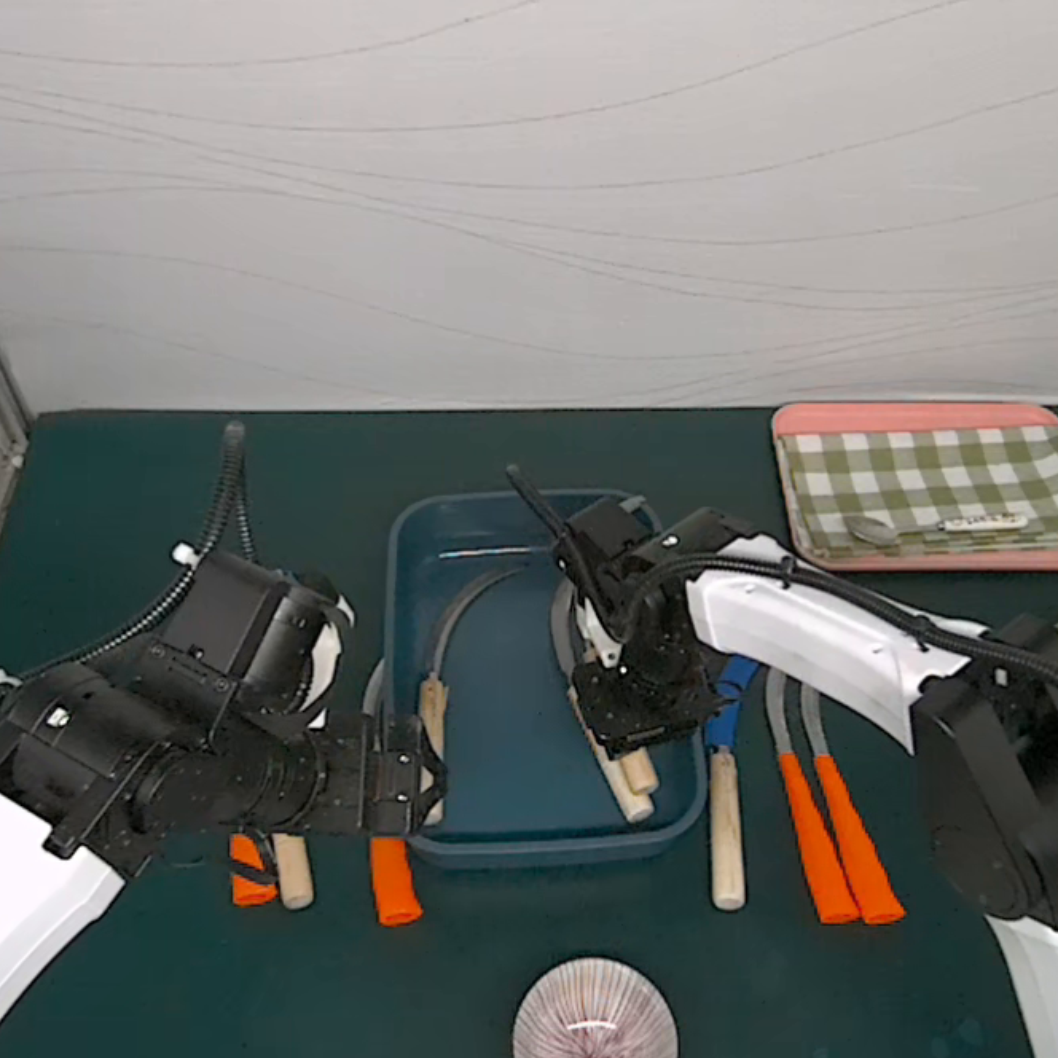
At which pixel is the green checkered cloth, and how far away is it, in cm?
(894, 493), 116.8 cm
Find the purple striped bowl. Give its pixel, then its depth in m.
(596, 1041), 0.825 m
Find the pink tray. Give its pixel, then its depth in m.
(792, 419), 1.215 m
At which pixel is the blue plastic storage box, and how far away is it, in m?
(477, 611), 1.079 m
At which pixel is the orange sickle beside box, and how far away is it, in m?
(395, 891), 0.895 m
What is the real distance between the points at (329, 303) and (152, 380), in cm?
22.3
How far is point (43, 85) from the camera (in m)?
0.979
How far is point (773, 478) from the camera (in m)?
1.185
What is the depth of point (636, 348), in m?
1.204
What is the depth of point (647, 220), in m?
1.092
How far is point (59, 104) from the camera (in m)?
0.988
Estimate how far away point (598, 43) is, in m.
0.941
